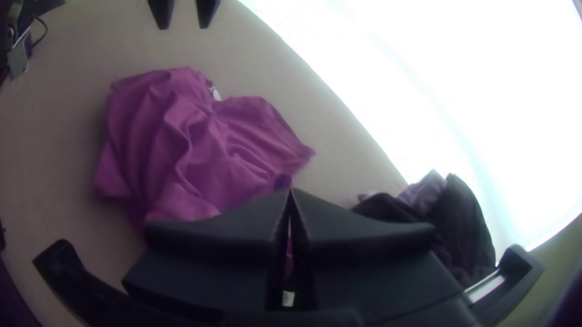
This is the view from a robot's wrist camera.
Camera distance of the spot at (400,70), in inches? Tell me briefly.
Looking through the camera, the spot at (400,70) is about 19.1 inches away.
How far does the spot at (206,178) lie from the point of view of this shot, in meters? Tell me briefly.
The range from the camera to the spot at (206,178) is 0.185 meters.
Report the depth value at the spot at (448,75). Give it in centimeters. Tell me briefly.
In camera coordinates, the spot at (448,75) has a depth of 40.2 centimeters.
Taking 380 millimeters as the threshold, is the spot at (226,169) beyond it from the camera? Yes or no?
No
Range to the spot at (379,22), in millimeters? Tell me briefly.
In camera coordinates, the spot at (379,22) has a depth of 469 millimeters.
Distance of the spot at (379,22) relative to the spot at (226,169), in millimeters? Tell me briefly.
From the spot at (226,169) to the spot at (379,22) it is 538 millimeters.
